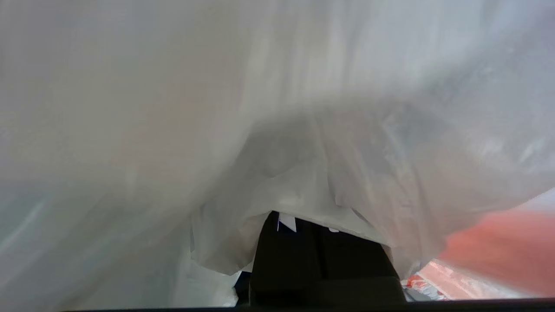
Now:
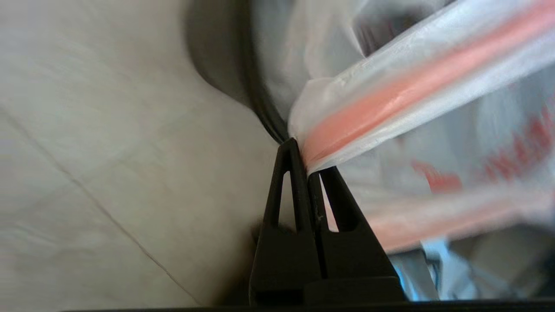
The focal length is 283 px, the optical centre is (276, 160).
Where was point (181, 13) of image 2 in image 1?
out of view
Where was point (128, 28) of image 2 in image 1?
out of view
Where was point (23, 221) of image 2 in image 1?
out of view
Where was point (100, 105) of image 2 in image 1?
out of view
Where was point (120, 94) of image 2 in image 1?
out of view
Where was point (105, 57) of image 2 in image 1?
out of view
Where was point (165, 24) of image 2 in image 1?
out of view
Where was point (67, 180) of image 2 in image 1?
out of view
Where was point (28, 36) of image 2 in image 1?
out of view
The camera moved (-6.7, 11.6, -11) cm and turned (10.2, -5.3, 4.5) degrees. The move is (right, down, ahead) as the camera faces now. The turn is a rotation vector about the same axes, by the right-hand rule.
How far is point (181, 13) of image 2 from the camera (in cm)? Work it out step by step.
Match in image 1: out of view, so can't triangulate
Depth by eye ≈ 40.4 cm
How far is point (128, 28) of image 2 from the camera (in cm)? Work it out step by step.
Match in image 1: out of view, so can't triangulate
Depth by eye ≈ 37.8 cm
